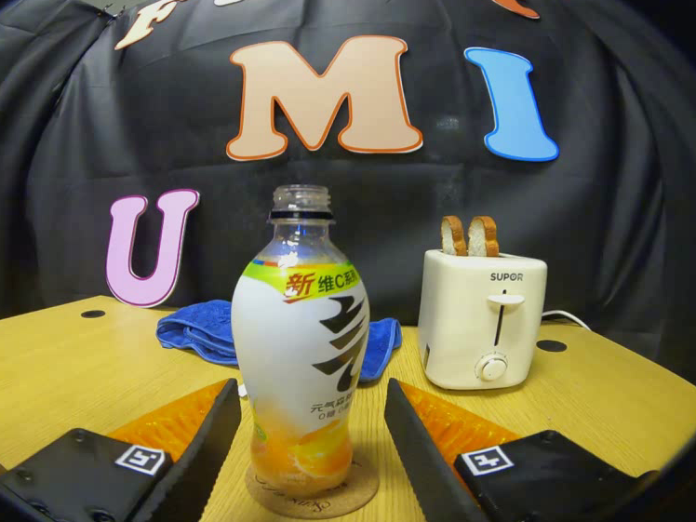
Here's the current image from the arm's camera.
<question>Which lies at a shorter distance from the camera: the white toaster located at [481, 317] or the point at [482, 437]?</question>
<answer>The point at [482, 437]</answer>
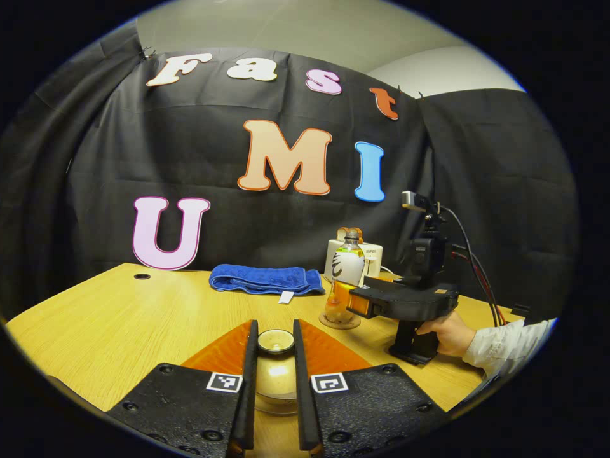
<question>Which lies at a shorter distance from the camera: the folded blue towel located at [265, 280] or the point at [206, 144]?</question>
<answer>The folded blue towel located at [265, 280]</answer>
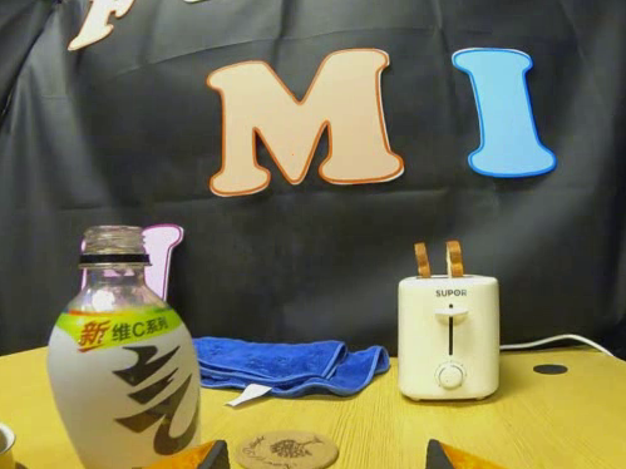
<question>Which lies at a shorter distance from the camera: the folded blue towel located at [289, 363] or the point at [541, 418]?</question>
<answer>The point at [541, 418]</answer>
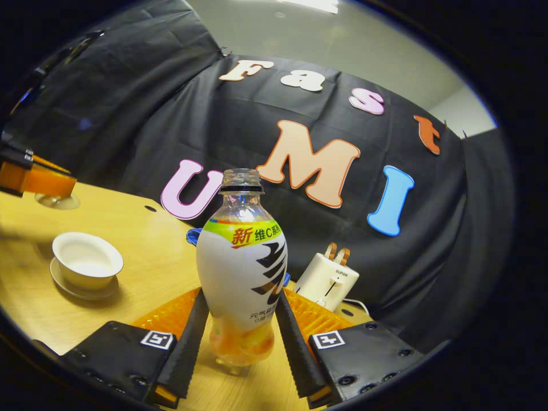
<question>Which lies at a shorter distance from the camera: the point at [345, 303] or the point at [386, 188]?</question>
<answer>The point at [345, 303]</answer>
